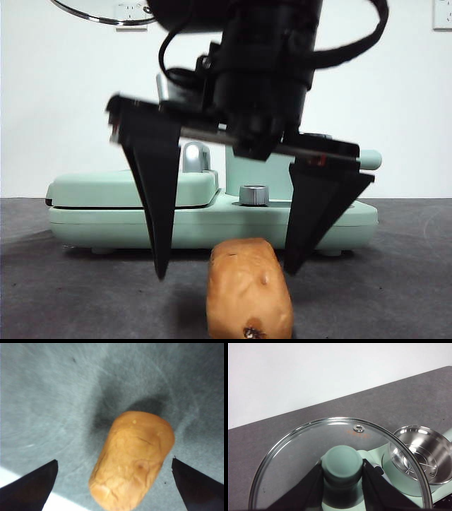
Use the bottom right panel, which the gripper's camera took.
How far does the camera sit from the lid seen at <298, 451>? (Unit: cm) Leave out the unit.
16.9

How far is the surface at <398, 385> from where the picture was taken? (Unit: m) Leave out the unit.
0.762

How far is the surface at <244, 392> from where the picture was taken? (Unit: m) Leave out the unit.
0.519

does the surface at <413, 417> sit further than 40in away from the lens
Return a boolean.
False

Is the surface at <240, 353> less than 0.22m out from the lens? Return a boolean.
False

